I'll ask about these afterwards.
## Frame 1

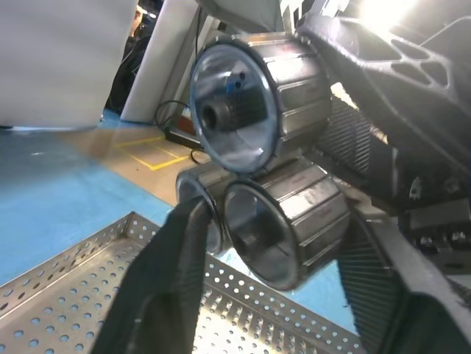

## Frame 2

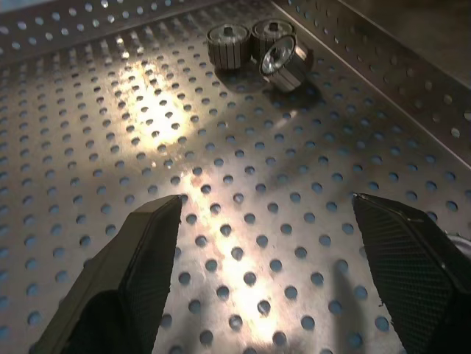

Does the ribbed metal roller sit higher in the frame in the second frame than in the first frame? Yes
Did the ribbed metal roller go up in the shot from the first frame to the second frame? Yes
